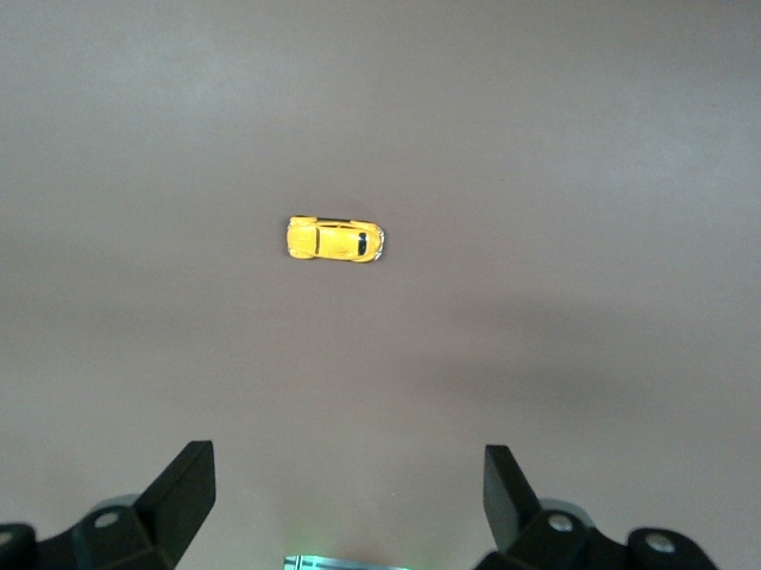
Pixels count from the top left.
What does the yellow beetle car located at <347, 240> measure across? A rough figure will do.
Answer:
4 cm
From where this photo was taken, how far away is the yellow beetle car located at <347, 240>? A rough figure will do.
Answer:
50 cm
